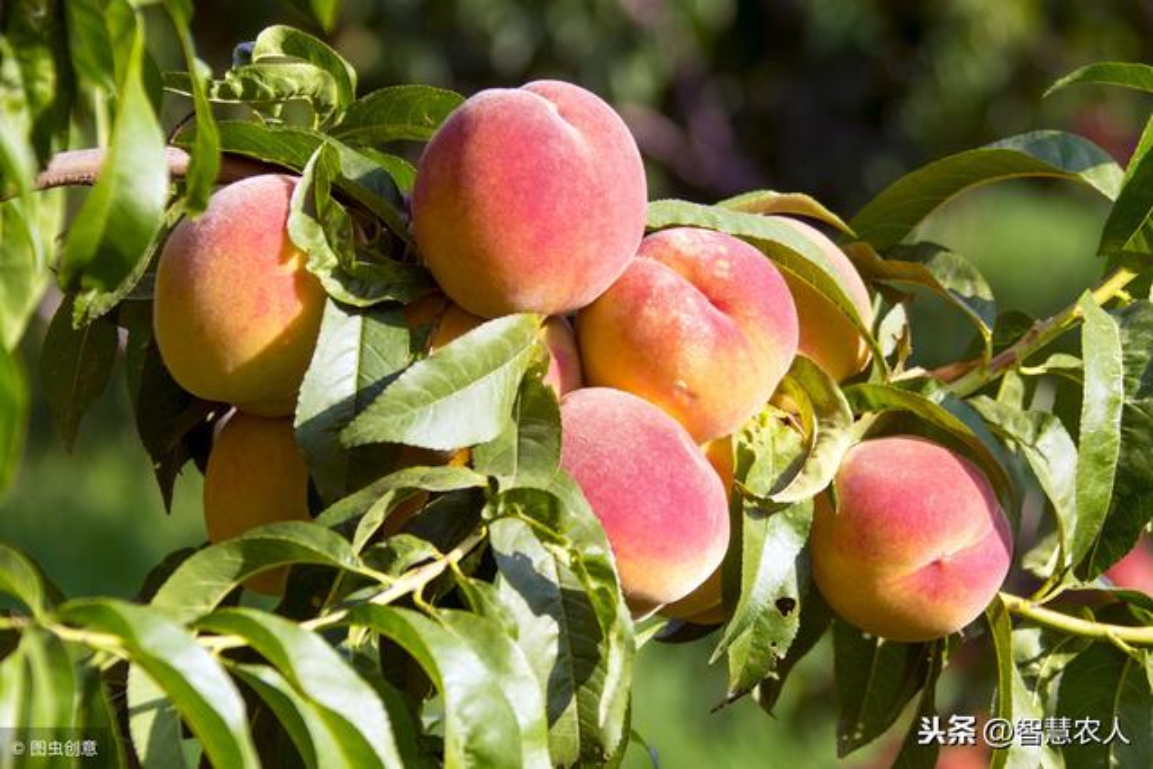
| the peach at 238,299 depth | 82.4 centimetres |
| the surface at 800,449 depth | 89.5 centimetres |
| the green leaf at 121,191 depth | 70.3 centimetres |
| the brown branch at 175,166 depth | 84.1 centimetres |
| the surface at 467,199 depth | 82.6 centimetres |
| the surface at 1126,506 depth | 89.7 centimetres |
